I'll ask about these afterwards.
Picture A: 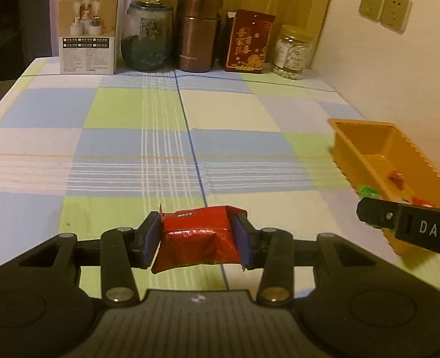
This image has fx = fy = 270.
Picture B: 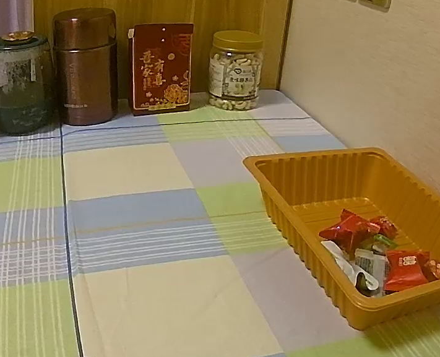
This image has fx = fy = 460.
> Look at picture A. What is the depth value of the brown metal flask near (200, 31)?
21.5 in
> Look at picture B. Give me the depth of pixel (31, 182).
24.4 in
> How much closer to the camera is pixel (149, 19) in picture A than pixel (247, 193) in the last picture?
5.1 in
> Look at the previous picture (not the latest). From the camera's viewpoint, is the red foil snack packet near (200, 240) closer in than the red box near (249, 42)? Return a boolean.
True
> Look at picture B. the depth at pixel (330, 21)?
31.2 in
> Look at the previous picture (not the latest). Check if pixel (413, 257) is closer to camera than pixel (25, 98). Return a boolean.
True
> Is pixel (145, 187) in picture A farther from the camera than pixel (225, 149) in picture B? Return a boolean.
False
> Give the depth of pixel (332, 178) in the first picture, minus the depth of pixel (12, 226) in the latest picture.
-4.7 in
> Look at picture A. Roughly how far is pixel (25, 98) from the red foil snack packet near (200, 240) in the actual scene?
19.8 in
